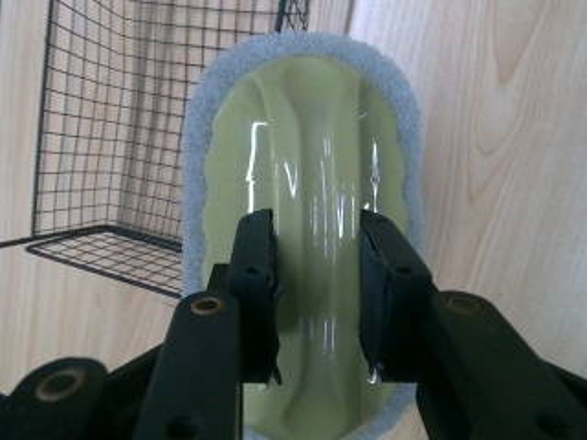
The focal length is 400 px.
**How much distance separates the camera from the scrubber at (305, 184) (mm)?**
90 mm

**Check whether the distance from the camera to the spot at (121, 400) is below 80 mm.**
yes

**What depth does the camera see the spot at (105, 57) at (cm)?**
30.3 cm

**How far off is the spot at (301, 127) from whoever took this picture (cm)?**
9.1 cm

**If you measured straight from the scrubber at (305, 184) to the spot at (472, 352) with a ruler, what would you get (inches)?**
1.8 in

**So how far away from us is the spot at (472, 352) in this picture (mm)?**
62 mm

